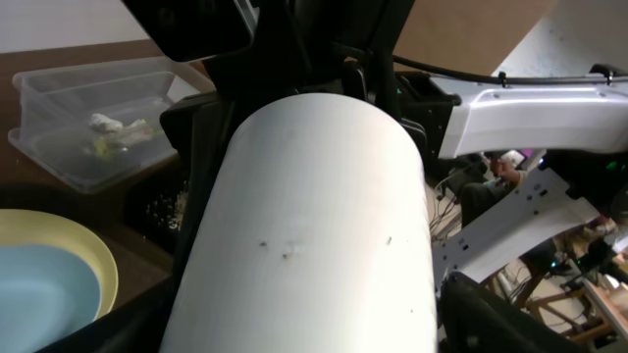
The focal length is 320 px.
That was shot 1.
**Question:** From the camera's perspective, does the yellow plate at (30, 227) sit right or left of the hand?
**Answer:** Left

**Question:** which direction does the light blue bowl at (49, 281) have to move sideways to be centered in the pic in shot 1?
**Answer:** Right

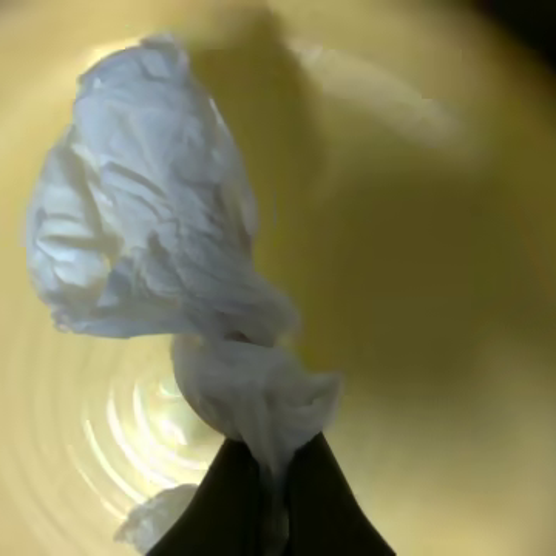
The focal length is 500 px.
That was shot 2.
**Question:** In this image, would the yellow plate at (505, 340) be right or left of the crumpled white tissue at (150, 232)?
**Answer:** Right

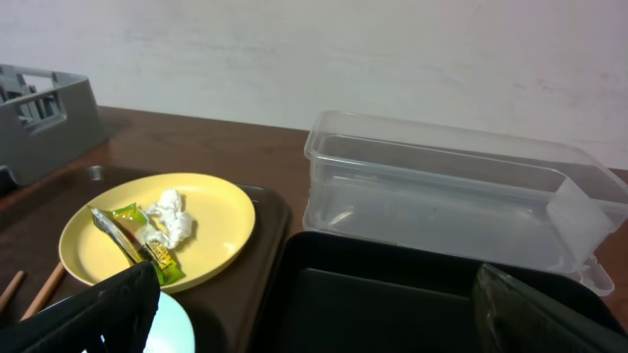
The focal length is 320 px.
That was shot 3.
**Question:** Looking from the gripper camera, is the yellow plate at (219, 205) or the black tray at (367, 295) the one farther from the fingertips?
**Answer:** The yellow plate

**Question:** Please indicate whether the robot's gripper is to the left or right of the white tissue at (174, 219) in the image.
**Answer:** Right

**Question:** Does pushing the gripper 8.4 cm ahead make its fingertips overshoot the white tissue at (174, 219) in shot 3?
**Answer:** No

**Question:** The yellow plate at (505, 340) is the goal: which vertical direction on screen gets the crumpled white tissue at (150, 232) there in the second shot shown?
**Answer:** Down

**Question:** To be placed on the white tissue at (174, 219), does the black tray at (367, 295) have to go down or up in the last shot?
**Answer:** Up

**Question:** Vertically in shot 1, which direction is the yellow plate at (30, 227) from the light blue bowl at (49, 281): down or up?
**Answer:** Up

